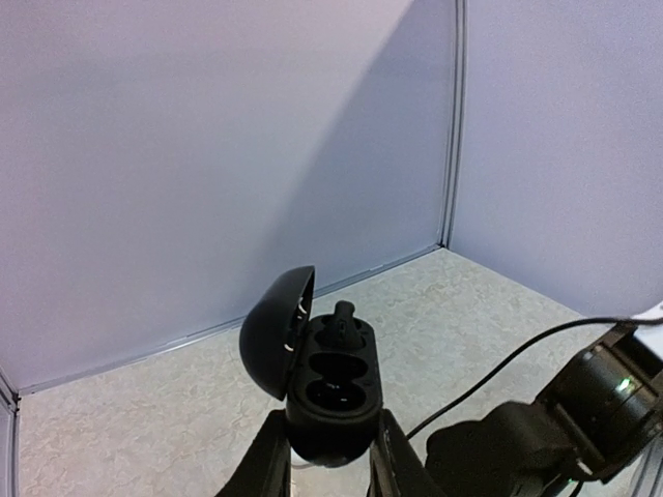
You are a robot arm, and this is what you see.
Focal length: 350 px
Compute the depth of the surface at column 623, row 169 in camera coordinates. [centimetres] 57.3 cm.
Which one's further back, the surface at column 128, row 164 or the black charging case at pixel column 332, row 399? The surface at column 128, row 164.
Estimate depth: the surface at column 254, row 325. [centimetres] 8.4 cm.
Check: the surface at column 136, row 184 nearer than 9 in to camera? Nope.
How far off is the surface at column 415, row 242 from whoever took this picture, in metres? 0.992 m.
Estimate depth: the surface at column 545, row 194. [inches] 29.8 in.
